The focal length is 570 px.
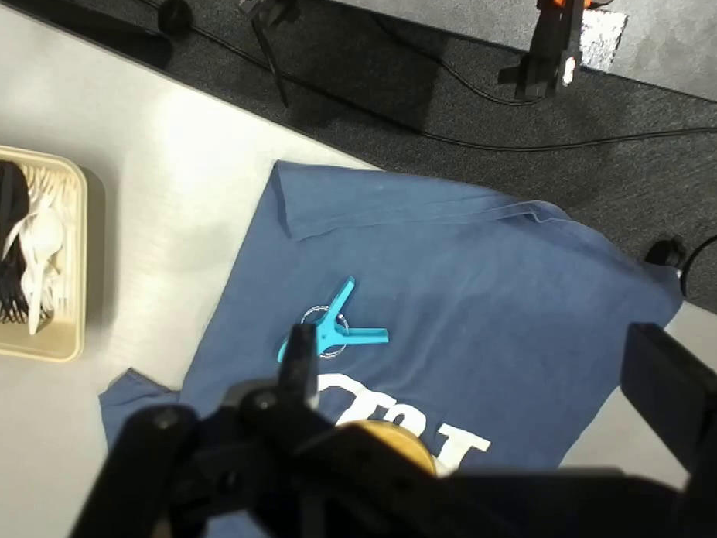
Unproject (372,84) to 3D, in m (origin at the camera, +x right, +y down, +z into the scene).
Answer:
(0.032, -0.422, 1.300)

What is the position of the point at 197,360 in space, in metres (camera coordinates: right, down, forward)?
(-0.184, 0.104, 0.649)

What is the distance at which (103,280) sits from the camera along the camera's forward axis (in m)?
0.629

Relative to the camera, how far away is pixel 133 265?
0.620 meters

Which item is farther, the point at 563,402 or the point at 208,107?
the point at 563,402

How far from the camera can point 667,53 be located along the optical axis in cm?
60.5

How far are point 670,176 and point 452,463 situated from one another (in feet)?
3.264

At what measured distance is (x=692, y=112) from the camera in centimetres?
127.7

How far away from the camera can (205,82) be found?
1.328 m

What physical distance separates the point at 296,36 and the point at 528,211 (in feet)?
2.940

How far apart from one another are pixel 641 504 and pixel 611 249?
1.842ft

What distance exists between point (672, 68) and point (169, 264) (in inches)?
22.94

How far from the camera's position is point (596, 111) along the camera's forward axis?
1.289 m

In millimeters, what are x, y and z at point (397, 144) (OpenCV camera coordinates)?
(93, -294, 1339)

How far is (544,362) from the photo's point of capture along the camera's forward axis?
0.635m

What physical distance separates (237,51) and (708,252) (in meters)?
1.218

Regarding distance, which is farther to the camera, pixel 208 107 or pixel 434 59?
pixel 434 59

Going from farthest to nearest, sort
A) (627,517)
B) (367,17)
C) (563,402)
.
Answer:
(367,17), (563,402), (627,517)

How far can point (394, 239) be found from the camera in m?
0.594

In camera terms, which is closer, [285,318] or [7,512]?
[285,318]

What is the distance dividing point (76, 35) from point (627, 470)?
0.772 metres

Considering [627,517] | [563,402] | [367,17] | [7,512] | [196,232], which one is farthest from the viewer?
[367,17]

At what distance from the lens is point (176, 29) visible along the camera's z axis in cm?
126.4
